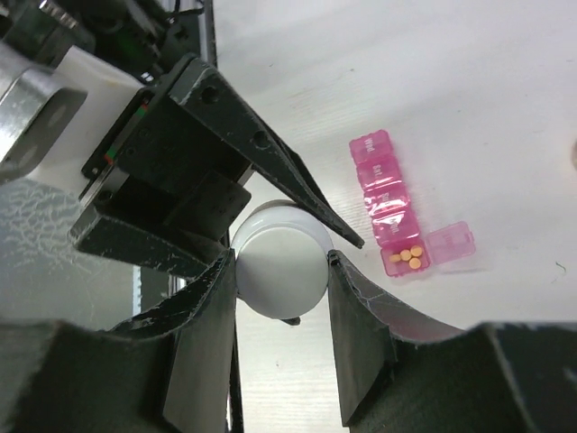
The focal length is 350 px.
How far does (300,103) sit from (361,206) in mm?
149

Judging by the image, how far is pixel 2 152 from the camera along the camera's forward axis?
105 mm

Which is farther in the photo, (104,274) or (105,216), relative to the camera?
(104,274)

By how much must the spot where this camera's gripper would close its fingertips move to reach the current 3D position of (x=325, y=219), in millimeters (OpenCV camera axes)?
(21, -16, 33)

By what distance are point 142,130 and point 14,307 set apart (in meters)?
0.519

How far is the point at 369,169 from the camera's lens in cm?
34.2

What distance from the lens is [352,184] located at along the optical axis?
36.8cm

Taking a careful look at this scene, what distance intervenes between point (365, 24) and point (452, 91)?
0.446 ft

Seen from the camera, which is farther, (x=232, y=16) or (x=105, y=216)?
(x=232, y=16)

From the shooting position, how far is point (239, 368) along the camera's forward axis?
0.365 metres

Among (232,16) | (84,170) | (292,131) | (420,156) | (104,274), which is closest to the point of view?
(84,170)

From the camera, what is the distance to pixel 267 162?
17.0 centimetres

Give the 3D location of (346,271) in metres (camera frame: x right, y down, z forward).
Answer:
(0.019, 0.017, 0.115)

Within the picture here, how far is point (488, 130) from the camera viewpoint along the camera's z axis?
0.331 meters

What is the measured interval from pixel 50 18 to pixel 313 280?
0.407 ft

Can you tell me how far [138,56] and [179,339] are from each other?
0.839 feet

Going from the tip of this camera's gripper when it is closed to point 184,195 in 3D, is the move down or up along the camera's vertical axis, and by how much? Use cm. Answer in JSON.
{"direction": "up", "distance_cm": 2.9}

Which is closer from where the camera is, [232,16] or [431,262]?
[431,262]

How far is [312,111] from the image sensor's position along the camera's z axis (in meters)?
0.407

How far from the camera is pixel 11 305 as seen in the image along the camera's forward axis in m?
0.513

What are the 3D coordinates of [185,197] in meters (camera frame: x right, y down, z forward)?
(-0.056, -0.011, 0.189)

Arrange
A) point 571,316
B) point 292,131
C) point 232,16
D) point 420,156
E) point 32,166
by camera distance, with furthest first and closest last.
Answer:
point 232,16
point 292,131
point 420,156
point 571,316
point 32,166

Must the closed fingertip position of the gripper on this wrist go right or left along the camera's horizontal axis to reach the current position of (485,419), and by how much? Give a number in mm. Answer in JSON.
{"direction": "right", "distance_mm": 23}

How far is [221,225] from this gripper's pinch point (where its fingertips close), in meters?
0.085

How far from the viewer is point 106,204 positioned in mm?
161

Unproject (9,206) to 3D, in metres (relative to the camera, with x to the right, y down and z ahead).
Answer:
(-0.458, -0.019, 0.572)

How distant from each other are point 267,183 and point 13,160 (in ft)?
0.988
